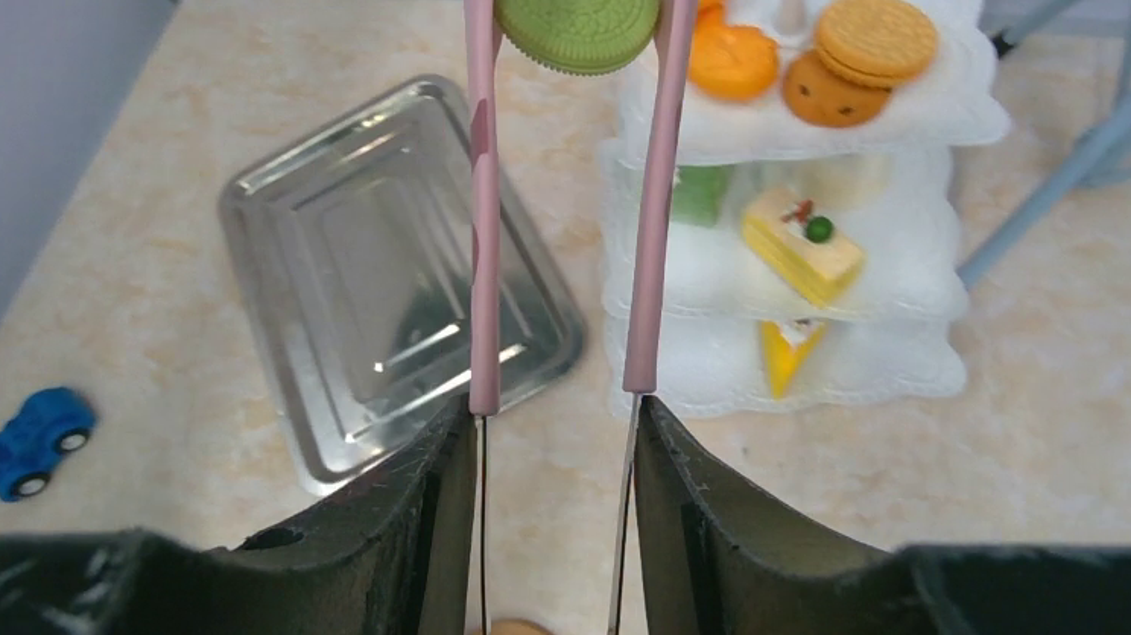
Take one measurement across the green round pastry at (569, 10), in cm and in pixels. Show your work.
Actual size ≈ 3.8 cm
Edge pixels: (494, 10), (658, 10)
Size in the image = 658 - 494 = 164 px
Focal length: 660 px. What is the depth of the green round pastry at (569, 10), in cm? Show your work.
Depth = focal length · actual size / size in the image = 660 · 3.8 / 164 = 15.3 cm
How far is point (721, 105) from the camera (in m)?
0.279
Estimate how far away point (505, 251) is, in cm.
57.1
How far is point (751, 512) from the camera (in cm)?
8.3
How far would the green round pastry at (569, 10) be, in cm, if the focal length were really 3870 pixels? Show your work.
Depth = focal length · actual size / size in the image = 3870 · 3.8 / 164 = 89.7 cm
